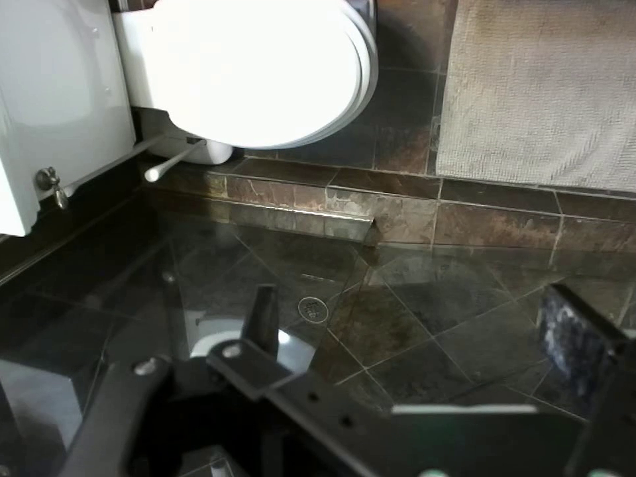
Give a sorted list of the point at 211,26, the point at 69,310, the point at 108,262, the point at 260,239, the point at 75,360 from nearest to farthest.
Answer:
1. the point at 211,26
2. the point at 75,360
3. the point at 69,310
4. the point at 108,262
5. the point at 260,239

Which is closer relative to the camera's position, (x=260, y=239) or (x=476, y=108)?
(x=476, y=108)

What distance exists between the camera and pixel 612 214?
119.6 centimetres

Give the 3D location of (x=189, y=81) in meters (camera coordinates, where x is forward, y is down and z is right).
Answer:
(1.056, -0.341, -0.279)

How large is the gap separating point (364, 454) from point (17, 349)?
47.68 inches

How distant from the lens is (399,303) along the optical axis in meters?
1.250

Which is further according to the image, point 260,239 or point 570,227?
point 260,239

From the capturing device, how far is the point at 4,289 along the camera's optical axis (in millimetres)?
1064

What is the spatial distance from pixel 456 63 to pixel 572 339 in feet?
4.021

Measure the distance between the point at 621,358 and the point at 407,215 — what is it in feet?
3.958

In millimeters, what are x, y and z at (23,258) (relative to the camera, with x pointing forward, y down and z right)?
(1103, 44, -667)

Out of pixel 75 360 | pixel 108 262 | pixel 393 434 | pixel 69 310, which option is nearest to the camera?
pixel 393 434

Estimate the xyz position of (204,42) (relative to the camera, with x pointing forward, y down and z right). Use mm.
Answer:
(1004, -404, -234)

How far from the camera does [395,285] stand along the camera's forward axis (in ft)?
4.279

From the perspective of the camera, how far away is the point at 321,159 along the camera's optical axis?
58.36 inches

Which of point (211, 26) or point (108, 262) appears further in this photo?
point (108, 262)

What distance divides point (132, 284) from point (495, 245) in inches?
38.71

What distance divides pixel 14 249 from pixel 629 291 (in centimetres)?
143.0

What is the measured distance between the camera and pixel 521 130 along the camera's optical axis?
1.269 meters

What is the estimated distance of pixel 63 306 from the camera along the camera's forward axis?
46.93 inches

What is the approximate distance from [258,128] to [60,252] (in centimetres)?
59.0

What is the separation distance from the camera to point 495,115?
49.95 inches

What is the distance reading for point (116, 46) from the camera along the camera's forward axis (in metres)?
1.099
